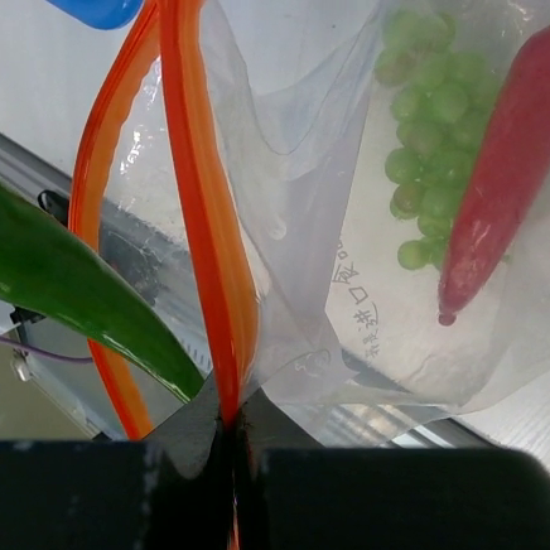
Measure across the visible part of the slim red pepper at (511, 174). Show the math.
True size ~ 3.5 cm
Edges: (476, 159), (540, 187)
Size in the image = sqrt((540 - 476)**2 + (187 - 159)**2) = 70 px
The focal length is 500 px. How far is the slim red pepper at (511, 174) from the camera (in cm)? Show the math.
Depth = focal length * true size / size in the image = 500 * 3.5 / 70 = 25.0 cm
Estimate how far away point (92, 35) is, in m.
0.449
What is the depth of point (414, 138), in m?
0.302
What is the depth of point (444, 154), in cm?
29.1
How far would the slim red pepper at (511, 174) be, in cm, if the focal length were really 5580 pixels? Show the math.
Depth = focal length * true size / size in the image = 5580 * 3.5 / 70 = 279.0 cm
